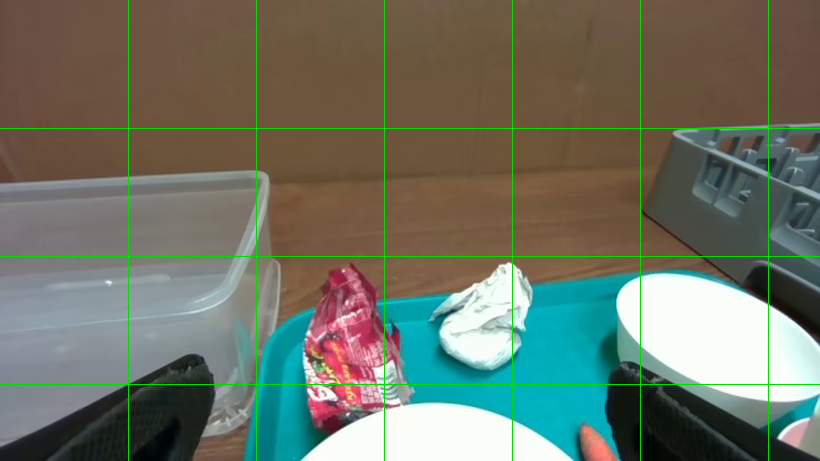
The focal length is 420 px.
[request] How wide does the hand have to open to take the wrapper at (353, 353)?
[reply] About 0.070 metres.
